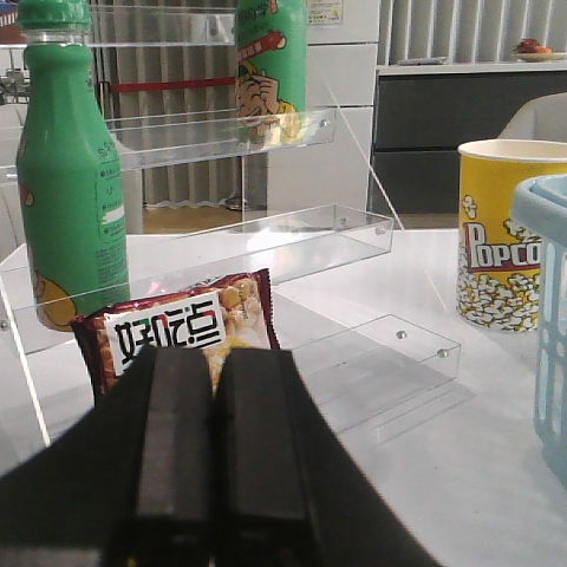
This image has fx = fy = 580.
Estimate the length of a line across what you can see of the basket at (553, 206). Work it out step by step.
Physical size: about 19.7 cm
Edge pixels: (553, 175), (553, 470)
Size in the image = 470 - 175 = 295 px
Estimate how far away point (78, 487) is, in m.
0.070
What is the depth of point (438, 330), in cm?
59.1
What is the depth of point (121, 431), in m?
0.084
